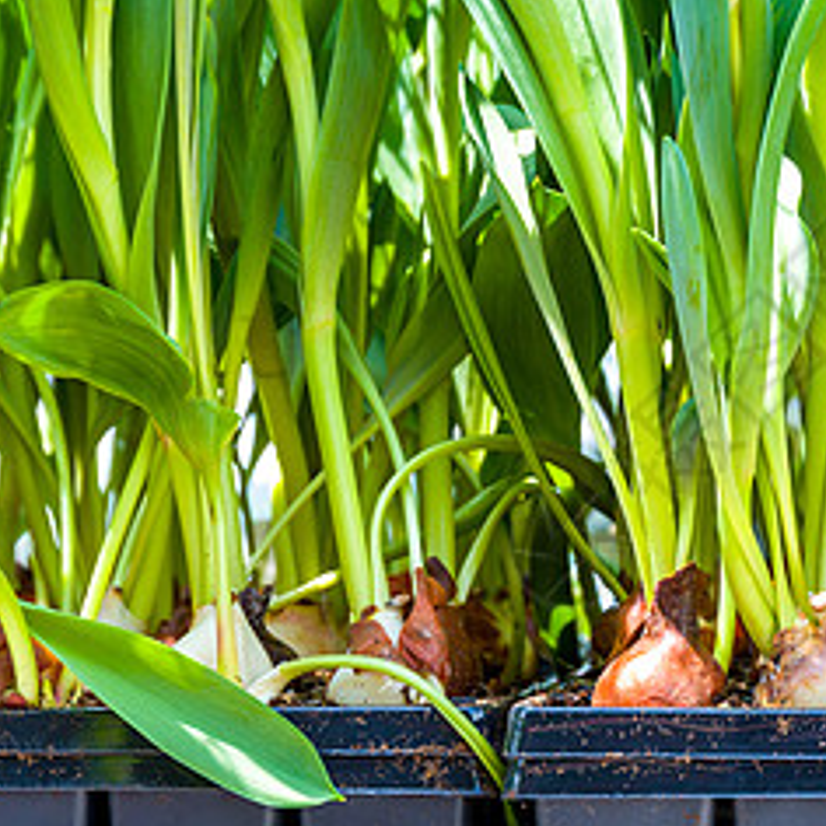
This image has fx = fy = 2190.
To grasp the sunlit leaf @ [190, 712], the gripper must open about 0.8 inches.
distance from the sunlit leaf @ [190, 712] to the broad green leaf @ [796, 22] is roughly 8.5 inches
